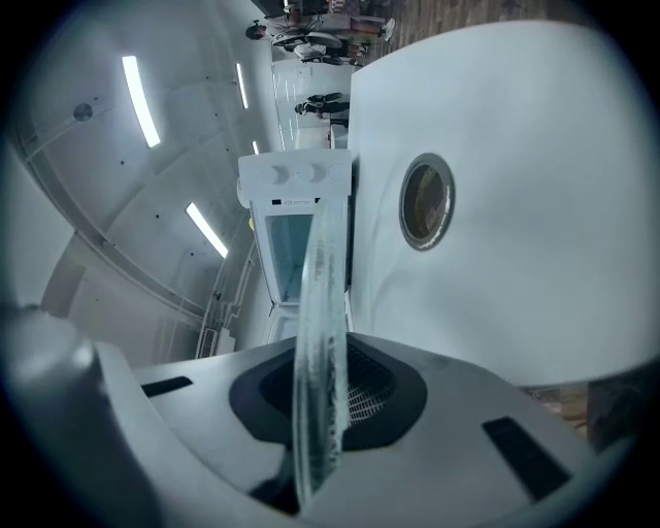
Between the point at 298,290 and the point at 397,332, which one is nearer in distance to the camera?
the point at 397,332

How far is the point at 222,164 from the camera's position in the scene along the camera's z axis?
287.0 cm

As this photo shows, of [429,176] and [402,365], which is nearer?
[402,365]

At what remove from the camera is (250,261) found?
3465 millimetres

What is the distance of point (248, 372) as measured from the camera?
54 millimetres

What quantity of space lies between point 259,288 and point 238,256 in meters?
0.90

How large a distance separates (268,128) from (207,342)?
5.34 metres

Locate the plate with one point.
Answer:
(319, 330)

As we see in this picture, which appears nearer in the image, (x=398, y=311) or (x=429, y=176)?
(x=429, y=176)

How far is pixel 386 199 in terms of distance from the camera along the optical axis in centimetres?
16.9

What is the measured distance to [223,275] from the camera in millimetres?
2787

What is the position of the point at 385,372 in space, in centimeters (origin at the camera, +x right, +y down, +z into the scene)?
(2.5, 5.4, 6.3)

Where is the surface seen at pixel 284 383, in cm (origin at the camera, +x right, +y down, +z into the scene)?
(-2.5, 6.2, 6.5)

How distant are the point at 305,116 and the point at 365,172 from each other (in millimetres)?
4597

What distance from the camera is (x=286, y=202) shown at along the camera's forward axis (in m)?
0.34

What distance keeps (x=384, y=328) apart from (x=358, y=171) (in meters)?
0.30

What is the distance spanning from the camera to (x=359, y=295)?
1.129ft

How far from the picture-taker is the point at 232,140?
3.02 metres
